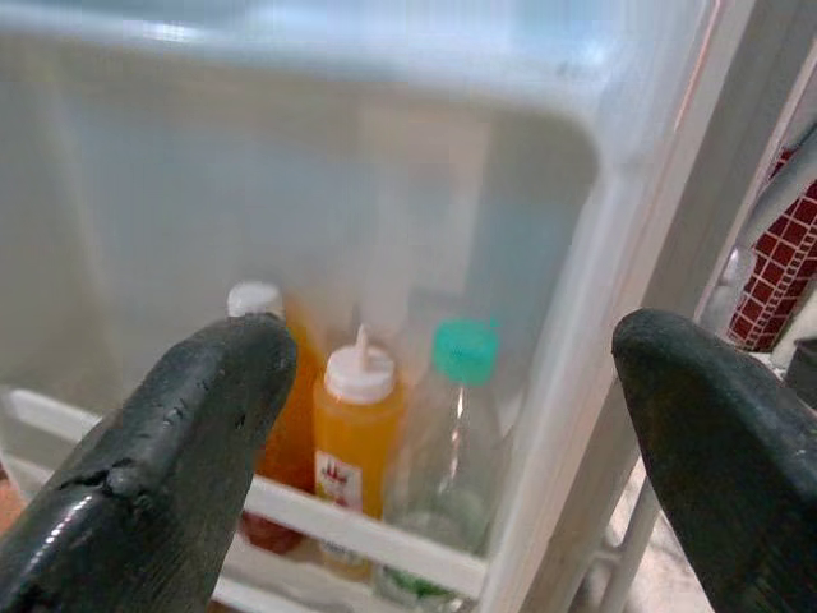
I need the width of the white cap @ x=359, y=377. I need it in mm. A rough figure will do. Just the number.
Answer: 36
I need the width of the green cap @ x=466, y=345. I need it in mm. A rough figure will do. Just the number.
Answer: 31
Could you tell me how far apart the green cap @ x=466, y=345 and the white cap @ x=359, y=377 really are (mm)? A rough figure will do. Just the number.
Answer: 67
